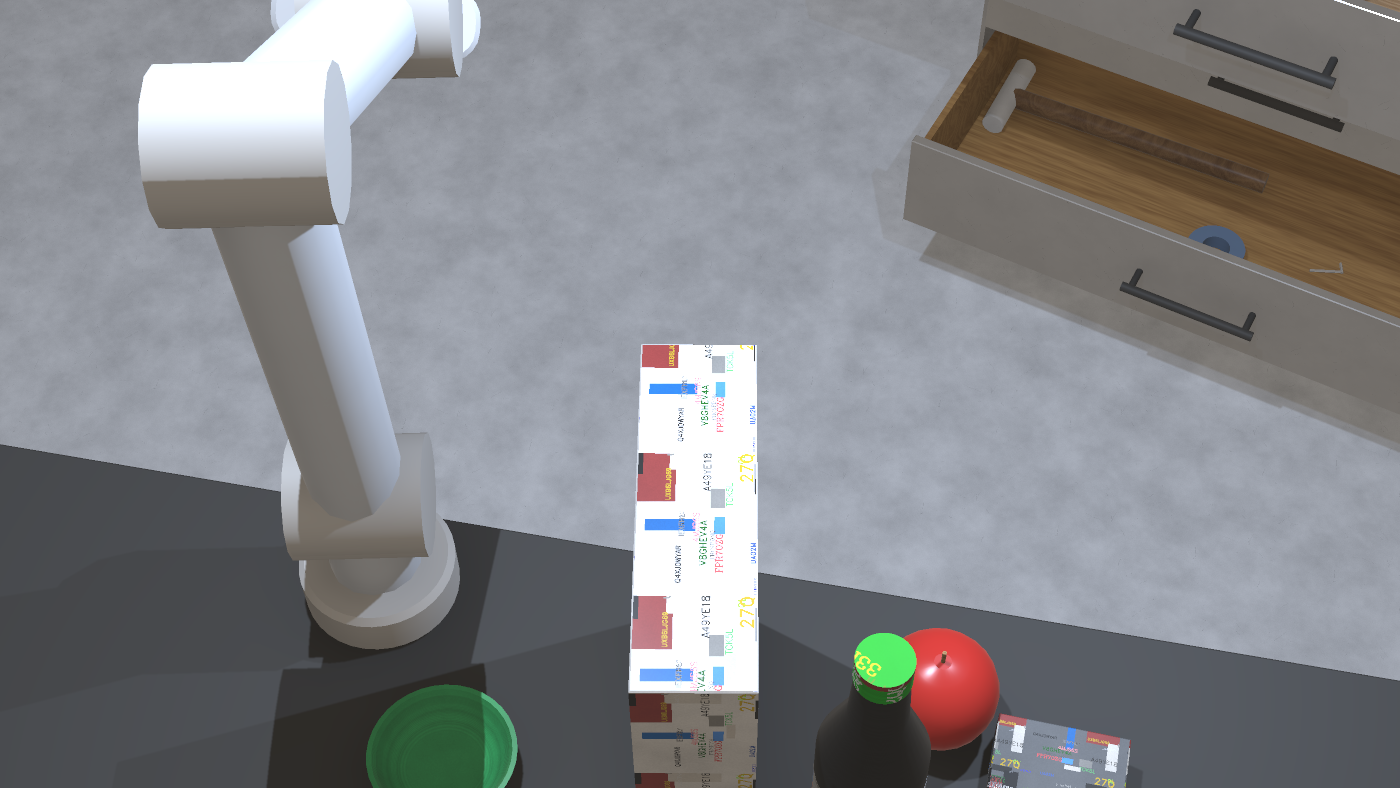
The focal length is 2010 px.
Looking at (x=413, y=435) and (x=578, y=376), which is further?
(x=578, y=376)

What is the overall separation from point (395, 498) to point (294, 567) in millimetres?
159

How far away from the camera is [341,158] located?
0.905m

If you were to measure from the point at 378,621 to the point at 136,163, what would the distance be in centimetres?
159.5

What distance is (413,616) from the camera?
3.991 ft

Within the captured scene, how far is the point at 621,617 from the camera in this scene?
49.22 inches

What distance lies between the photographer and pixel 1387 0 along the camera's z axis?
6.479 feet

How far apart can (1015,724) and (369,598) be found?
393 mm

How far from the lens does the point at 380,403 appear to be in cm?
108.5

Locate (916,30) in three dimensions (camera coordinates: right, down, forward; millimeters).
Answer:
(300, -503, 2782)

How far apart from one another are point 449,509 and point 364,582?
1110 millimetres

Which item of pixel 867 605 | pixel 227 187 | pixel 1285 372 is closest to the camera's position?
pixel 227 187

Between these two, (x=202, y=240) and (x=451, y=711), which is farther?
(x=202, y=240)

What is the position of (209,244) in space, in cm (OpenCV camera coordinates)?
(-62.5, -19.0, 255.9)

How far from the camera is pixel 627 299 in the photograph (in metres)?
2.500

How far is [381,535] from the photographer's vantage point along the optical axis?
45.49 inches

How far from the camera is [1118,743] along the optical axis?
1.164m

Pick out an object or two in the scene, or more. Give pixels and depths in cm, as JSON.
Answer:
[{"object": "box", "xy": [695, 569], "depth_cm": 94.8}]
